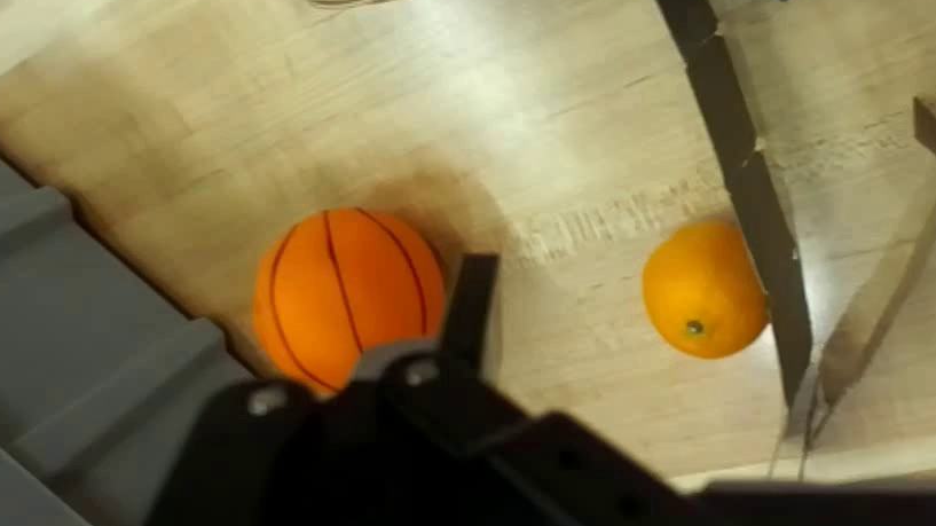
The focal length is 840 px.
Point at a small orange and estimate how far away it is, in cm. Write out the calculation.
Location: (701, 284)
Opposite edges: (678, 231), (726, 356)
Size in pixels = sqrt((726 - 678)^2 + (356 - 231)^2) = 134 px
Physical size ≈ 5.3 cm
Depth = focal length * physical size / size in pixels = 840 * 5.3 / 134 = 33.2 cm
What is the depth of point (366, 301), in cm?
36.7
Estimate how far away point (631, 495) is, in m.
0.08
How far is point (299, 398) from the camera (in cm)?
10.6
